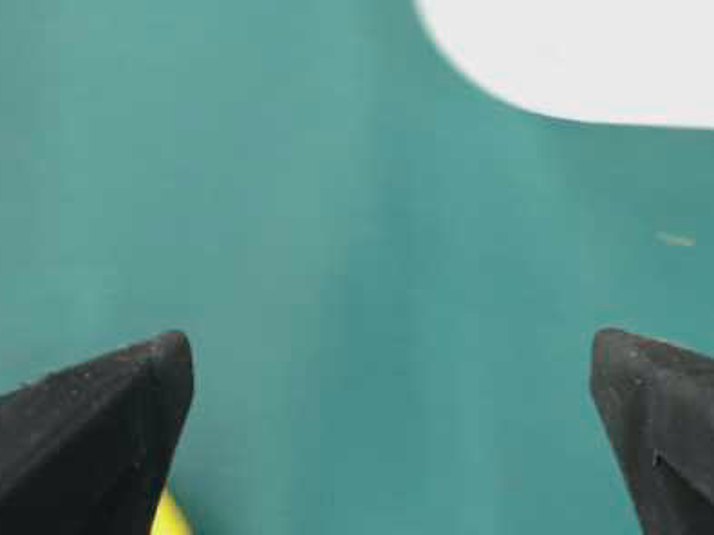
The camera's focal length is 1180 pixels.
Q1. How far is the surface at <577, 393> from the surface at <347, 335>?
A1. 2.1 inches

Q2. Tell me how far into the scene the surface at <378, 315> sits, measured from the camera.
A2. 10.6 inches

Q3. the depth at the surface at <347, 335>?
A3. 10.5 inches

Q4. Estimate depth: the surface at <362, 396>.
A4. 10.3 inches

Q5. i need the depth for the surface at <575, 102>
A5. 10.0 inches

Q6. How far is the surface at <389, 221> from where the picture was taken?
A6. 11.0 inches

